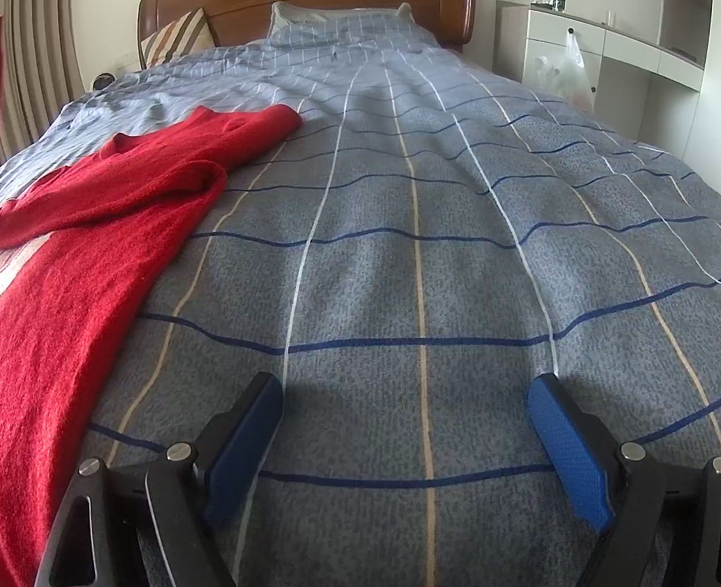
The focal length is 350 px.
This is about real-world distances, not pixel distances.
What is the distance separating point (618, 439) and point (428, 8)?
1.814 metres

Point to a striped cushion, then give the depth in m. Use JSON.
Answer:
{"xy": [176, 36], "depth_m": 1.243}

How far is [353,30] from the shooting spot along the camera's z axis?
3.586 ft

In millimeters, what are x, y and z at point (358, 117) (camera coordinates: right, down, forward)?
(-5, -153, 283)

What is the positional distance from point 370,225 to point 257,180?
9.2 cm

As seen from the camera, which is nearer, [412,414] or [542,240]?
[412,414]

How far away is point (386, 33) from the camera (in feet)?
3.477

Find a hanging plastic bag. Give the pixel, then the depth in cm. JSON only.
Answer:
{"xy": [563, 68], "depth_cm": 108.5}

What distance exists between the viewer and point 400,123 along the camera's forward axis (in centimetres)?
27.5

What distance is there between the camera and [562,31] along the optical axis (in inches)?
39.30

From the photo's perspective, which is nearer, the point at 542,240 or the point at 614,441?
the point at 614,441

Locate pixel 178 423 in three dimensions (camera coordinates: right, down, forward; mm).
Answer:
(-53, 36, 86)

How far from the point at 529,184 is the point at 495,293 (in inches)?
3.48

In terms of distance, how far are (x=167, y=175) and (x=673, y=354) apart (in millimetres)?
243

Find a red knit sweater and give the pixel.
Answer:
[73,257]

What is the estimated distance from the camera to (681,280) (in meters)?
0.100

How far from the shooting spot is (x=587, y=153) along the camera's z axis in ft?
0.635

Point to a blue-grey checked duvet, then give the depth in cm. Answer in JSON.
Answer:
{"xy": [457, 234], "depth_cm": 14.7}

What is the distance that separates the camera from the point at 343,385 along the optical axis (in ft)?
0.315

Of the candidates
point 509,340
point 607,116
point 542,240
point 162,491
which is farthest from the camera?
point 607,116

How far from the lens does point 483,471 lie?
76mm
